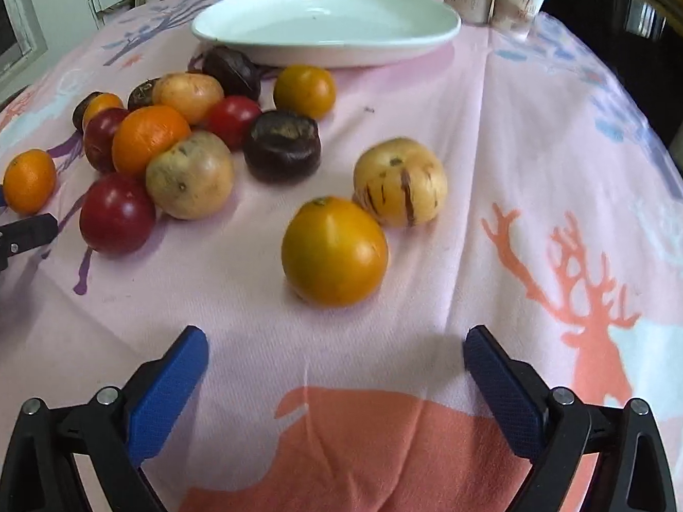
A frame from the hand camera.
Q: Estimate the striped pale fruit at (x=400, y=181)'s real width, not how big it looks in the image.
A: 3.9 centimeters
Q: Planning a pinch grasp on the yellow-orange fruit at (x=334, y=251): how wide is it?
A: 3.7 centimeters
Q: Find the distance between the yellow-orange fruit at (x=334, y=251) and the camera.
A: 9.9 centimeters
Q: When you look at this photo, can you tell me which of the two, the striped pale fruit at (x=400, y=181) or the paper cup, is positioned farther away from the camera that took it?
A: The paper cup
